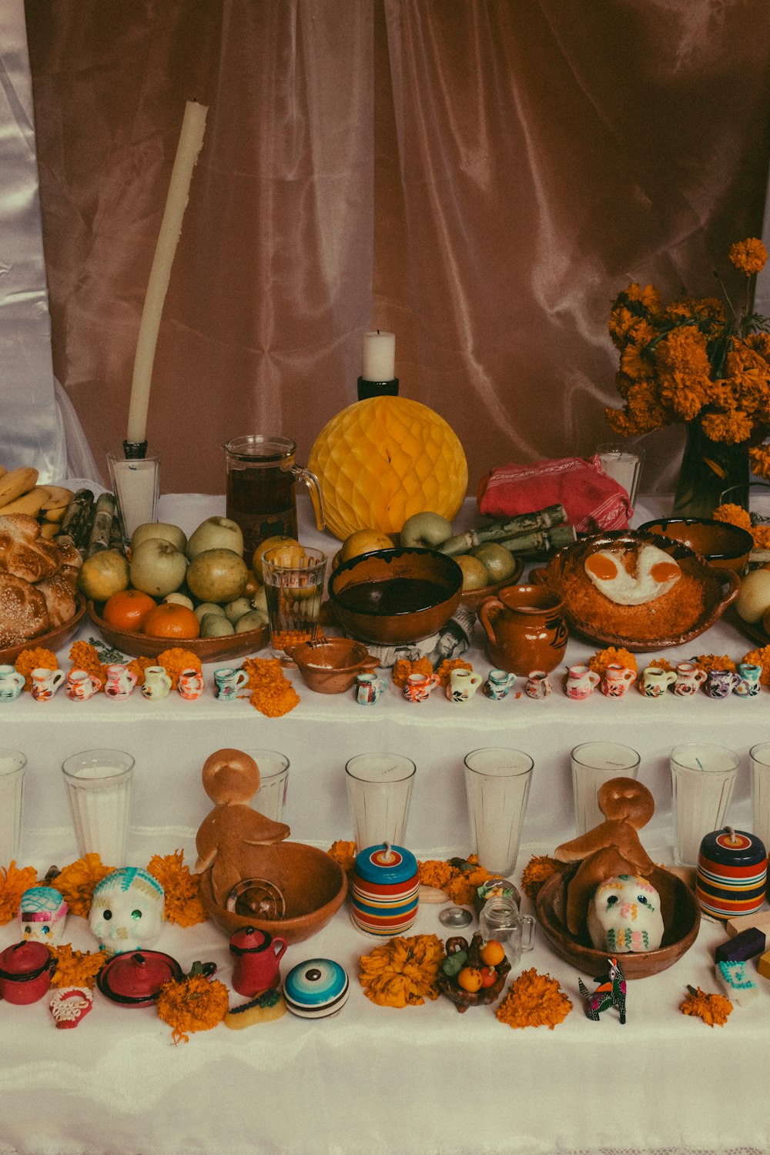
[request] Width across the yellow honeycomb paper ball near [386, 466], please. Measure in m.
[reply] Roughly 0.20 m
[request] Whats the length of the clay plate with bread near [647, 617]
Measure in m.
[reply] Roughly 0.24 m
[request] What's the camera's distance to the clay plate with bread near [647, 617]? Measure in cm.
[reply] Roughly 201 cm
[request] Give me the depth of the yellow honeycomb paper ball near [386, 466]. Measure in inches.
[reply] Roughly 88 in
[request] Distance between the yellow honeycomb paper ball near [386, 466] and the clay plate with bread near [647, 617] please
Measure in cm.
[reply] Roughly 44 cm
